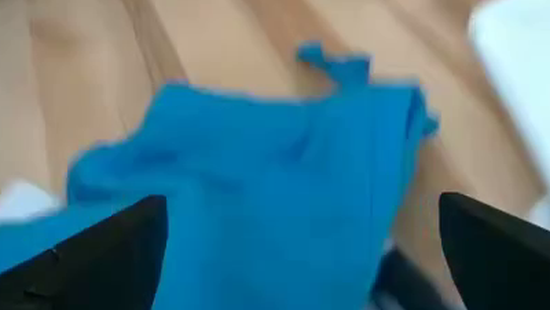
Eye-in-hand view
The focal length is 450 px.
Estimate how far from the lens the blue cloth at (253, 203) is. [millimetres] about 194 mm
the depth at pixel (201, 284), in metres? about 0.18 m
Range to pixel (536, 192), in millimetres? about 192 mm
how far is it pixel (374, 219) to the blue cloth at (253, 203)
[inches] about 2 in
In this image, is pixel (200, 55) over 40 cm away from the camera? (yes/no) no
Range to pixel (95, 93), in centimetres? about 27 cm
